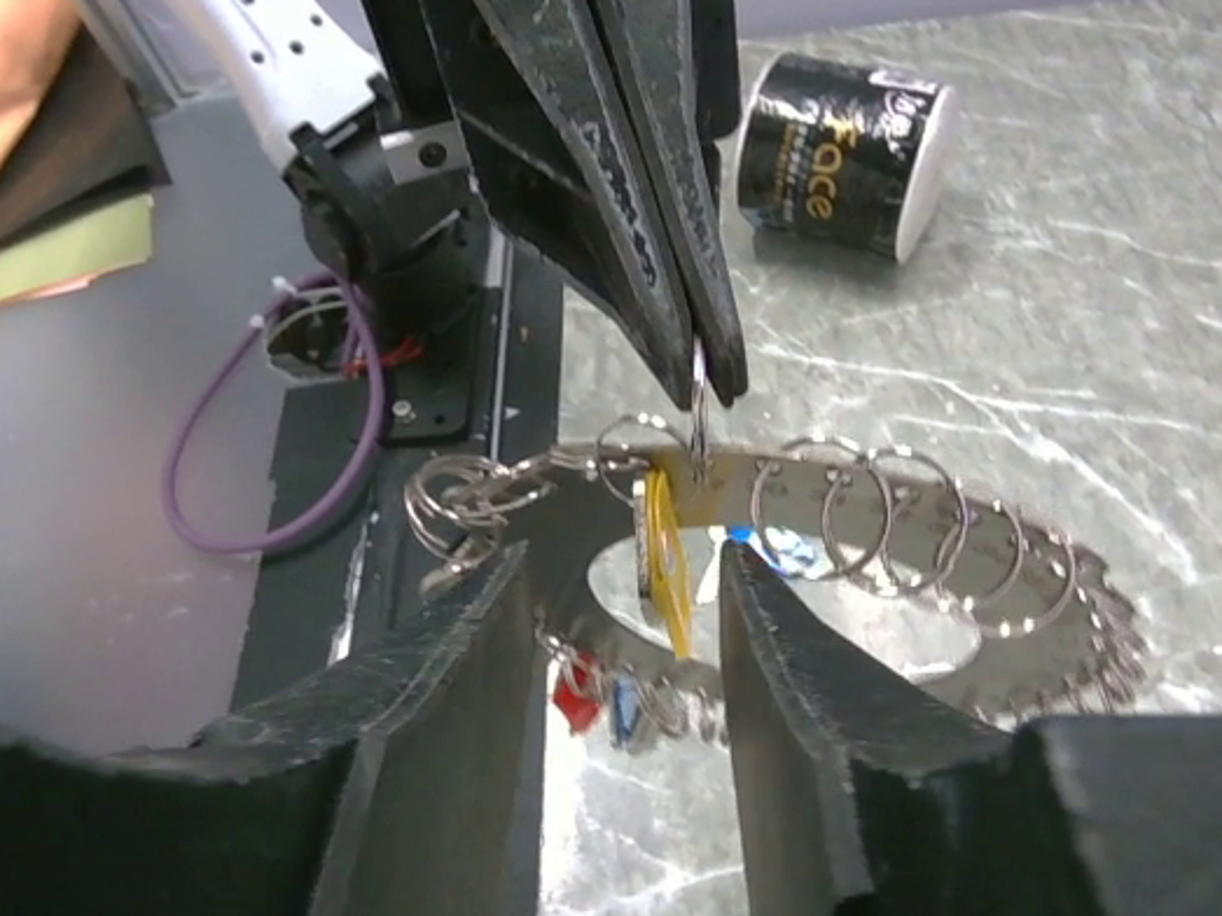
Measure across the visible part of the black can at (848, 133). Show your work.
Physical size ≈ 9.6 cm
Opposite edges: (824, 236), (865, 65)
Apparent size = sqrt((865 - 824)^2 + (236 - 65)^2) = 176 px
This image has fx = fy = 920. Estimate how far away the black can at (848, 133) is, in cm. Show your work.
Depth = focal length * physical size / apparent size = 920 * 9.6 / 176 = 50.2 cm
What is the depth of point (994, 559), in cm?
15.7
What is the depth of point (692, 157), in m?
0.143
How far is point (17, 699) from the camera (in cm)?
46.0
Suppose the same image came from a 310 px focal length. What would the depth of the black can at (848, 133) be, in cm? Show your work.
Depth = focal length * physical size / apparent size = 310 * 9.6 / 176 = 16.9 cm
